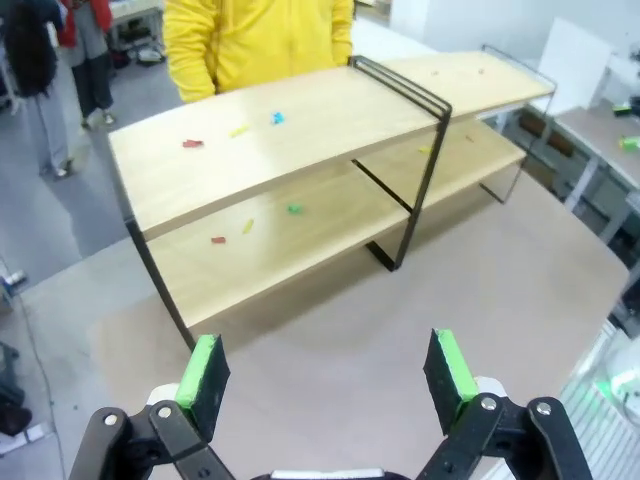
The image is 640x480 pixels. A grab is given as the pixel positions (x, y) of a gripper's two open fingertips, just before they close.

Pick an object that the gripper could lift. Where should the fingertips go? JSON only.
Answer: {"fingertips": [[111, 215], [142, 201]]}

